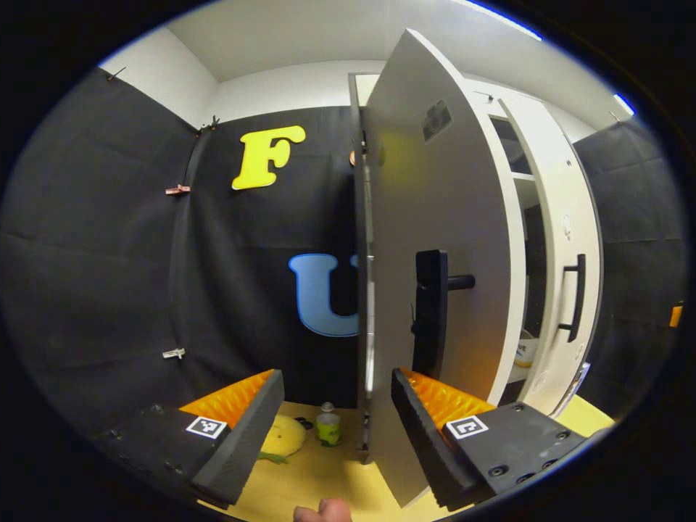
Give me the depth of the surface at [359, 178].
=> About 36.6 cm
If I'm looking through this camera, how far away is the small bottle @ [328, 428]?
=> About 47.2 cm
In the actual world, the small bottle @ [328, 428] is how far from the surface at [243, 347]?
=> About 46.2 cm
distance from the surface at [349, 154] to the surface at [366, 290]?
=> About 69.8 cm
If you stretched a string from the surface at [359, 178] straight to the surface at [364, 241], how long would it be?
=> About 12.2 cm
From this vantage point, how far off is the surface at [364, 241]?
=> About 36.0 cm
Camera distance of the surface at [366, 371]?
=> About 34.4 cm
